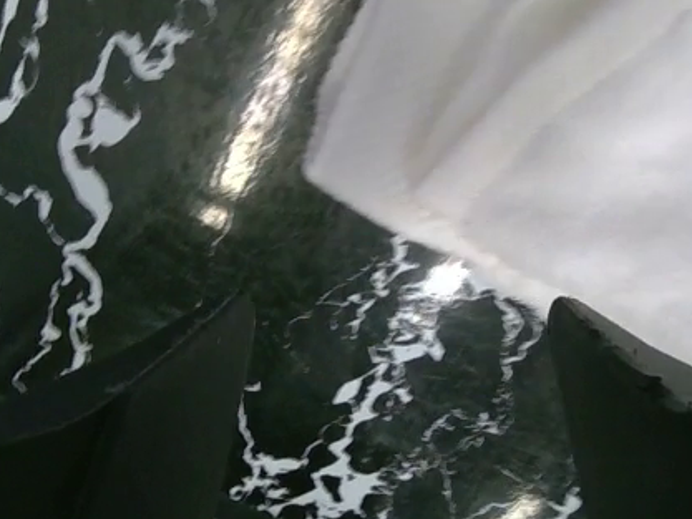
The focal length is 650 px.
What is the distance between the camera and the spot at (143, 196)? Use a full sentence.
By my estimate, the spot at (143, 196) is 247 millimetres from the camera.
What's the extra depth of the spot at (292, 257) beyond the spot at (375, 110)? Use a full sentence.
Along the optical axis, the spot at (292, 257) lies beyond the spot at (375, 110) by 33 millimetres.
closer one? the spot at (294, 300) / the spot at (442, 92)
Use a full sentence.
When the spot at (294, 300) and the spot at (442, 92) are compared by distance to the camera, the closer is the spot at (442, 92).
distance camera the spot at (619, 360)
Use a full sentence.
The spot at (619, 360) is at a depth of 98 millimetres.
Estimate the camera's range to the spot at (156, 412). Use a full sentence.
Measured from the camera, the spot at (156, 412) is 96 millimetres away.
